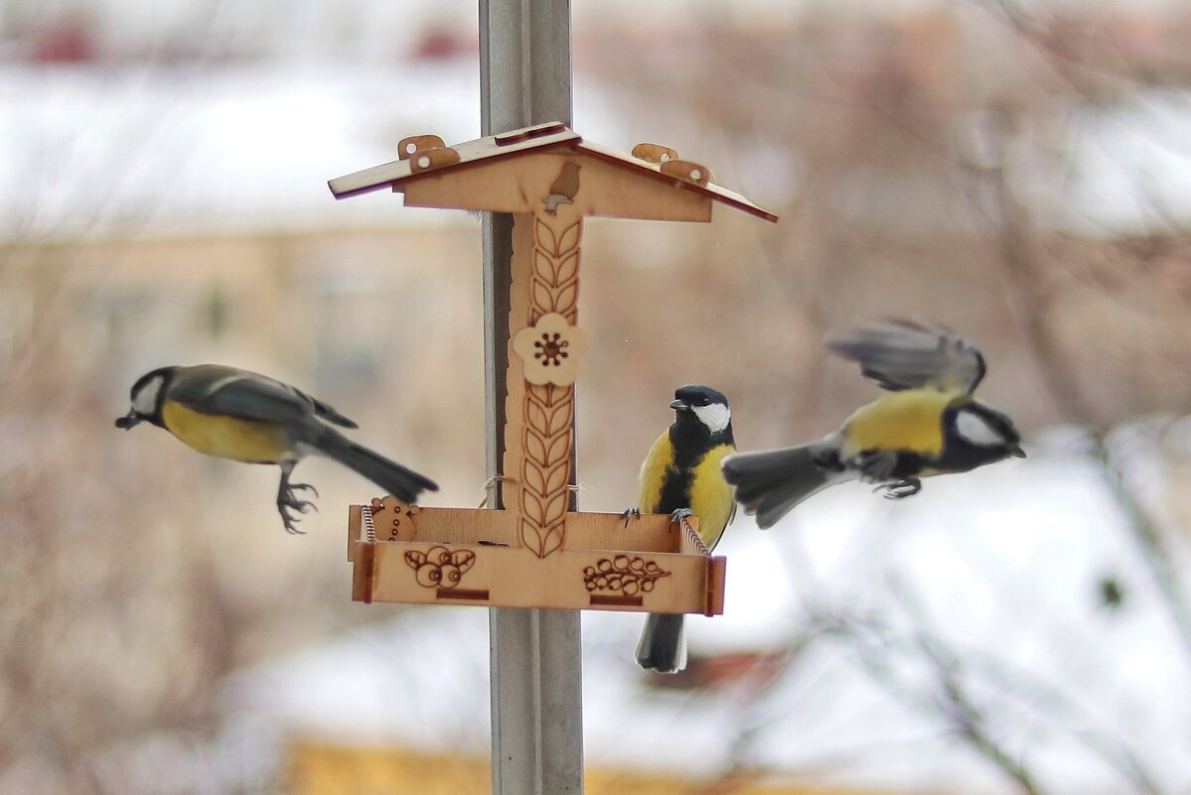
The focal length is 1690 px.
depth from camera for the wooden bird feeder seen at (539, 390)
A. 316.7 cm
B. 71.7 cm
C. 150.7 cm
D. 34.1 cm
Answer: B
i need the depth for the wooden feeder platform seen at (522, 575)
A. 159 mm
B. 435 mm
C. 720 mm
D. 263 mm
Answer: C
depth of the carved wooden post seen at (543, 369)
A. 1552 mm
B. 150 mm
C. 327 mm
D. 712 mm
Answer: D
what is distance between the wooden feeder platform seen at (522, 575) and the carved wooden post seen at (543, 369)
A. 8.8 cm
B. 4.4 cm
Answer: A
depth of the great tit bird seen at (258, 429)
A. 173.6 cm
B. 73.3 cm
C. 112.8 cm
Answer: B
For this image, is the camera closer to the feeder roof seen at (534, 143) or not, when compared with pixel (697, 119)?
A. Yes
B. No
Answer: A
